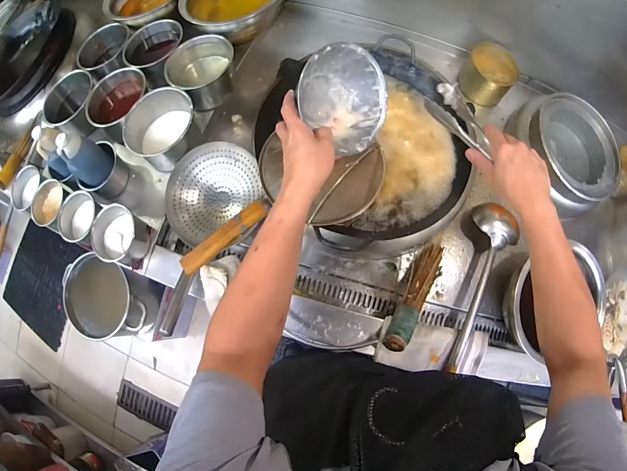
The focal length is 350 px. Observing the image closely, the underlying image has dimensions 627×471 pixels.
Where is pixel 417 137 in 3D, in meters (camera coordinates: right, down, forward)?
(0.220, -0.209, 0.692)

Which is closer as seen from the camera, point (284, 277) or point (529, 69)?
point (284, 277)

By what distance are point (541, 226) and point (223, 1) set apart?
94.3 cm

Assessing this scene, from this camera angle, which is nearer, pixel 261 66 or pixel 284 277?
pixel 284 277

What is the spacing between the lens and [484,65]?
2.557 ft

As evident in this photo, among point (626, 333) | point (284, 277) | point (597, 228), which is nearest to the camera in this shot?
point (284, 277)

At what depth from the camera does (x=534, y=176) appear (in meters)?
0.373

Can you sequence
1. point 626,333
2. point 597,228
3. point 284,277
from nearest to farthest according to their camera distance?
point 284,277
point 626,333
point 597,228

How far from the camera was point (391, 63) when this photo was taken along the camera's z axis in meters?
0.694

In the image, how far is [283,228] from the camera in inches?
15.79

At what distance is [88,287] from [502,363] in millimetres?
1142

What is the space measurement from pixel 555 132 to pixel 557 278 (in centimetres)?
67.7

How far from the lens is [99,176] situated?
0.677 metres

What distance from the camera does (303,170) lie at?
0.418 metres

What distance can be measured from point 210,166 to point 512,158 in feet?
2.061

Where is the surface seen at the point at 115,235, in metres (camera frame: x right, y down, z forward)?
(-0.459, 0.005, 0.700)

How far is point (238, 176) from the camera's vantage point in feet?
2.560

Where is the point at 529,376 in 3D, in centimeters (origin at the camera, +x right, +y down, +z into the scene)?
(50.7, 35.0, 65.9)

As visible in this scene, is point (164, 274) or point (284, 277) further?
point (164, 274)

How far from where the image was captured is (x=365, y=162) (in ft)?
2.048

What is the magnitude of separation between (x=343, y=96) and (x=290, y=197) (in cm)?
25.5

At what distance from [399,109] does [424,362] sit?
21.38 inches

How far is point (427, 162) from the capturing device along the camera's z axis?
678 mm
